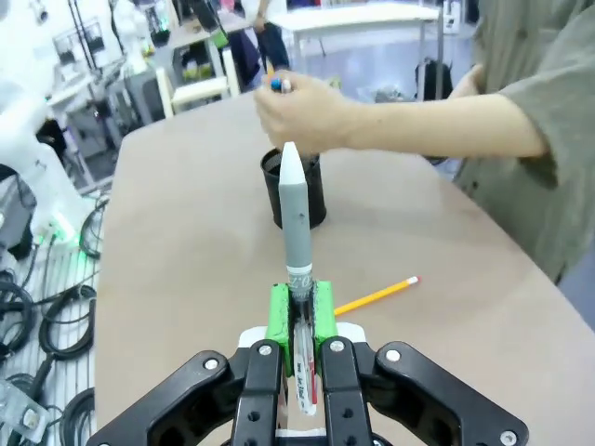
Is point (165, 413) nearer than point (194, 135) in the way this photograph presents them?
Yes

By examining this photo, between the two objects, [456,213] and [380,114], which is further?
[456,213]

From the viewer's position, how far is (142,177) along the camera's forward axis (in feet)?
2.157

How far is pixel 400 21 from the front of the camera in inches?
68.29

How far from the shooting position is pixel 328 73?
3481mm

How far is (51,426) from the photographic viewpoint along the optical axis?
40.3 centimetres

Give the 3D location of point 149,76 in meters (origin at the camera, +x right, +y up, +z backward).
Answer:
(-1.036, 1.074, -2.019)

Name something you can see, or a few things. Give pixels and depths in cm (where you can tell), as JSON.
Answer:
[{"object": "pen holder", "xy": [316, 197]}, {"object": "grey pen", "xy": [297, 223], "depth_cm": 12.1}]

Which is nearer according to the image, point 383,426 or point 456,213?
point 383,426

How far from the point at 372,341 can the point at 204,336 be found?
0.193 metres

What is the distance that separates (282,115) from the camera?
1.209 feet

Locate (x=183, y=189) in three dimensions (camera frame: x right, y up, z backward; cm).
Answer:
(-21.2, 7.8, -59.9)

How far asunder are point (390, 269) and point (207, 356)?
34.6 cm

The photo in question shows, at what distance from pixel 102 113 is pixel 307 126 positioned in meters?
2.401

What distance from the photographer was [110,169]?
2.531 m

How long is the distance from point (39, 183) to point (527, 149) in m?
0.961

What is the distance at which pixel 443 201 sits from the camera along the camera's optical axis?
0.485 metres

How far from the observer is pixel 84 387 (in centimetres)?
47.0
